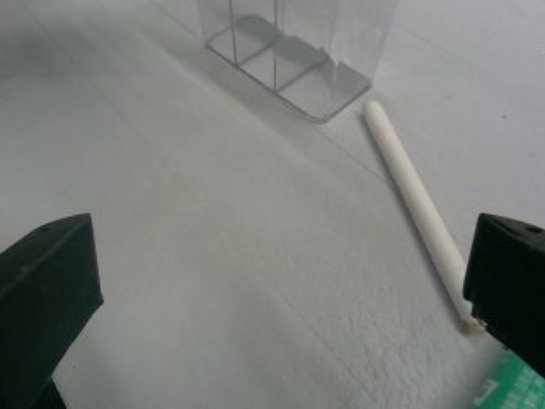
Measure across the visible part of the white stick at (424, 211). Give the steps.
True span ≈ 14.2 cm
Opposite edges: (372, 101), (480, 327)
Span in the image = √((480 − 372)² + (327 − 101)²) = 250 px
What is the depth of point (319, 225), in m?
0.21
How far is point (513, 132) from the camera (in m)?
0.23
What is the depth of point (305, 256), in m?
0.20
